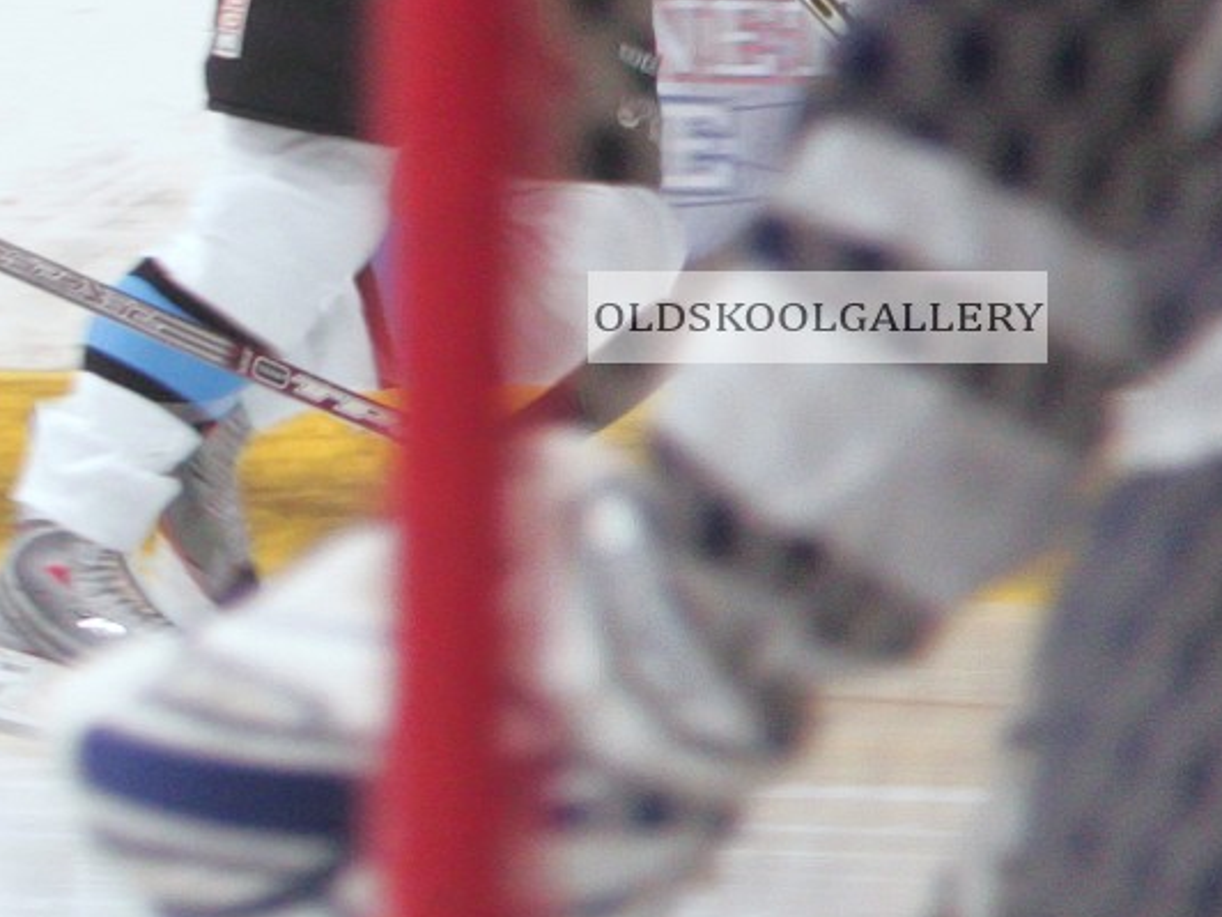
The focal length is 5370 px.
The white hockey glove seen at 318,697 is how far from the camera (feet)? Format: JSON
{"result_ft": 9.7}
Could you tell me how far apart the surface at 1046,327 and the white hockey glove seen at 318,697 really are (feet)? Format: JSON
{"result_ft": 1.5}
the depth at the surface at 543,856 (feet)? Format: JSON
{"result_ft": 9.6}
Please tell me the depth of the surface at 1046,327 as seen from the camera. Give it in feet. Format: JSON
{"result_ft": 9.6}
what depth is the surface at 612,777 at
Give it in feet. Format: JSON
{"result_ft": 9.6}
